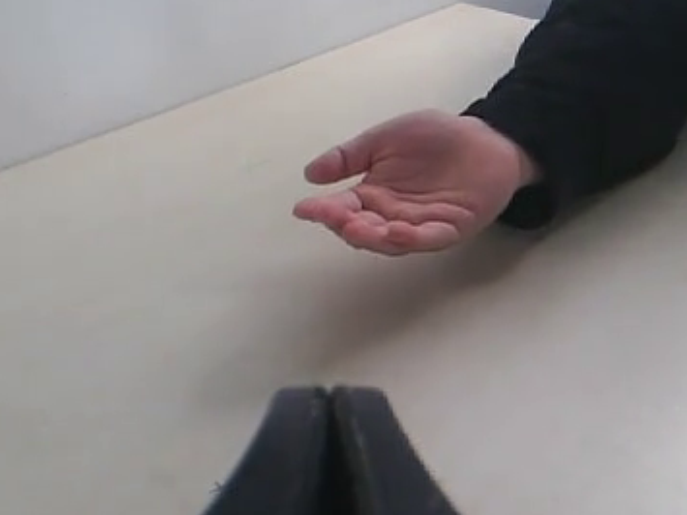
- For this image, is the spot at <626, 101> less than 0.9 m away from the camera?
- yes
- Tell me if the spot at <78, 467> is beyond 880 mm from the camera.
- no
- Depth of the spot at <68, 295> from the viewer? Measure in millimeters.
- I'd estimate 601 mm.
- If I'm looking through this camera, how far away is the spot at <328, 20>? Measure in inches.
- 37.7 in from the camera.
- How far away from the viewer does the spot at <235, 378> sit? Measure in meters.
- Approximately 0.526 m.
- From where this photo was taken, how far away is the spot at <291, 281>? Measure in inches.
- Looks like 23.9 in.
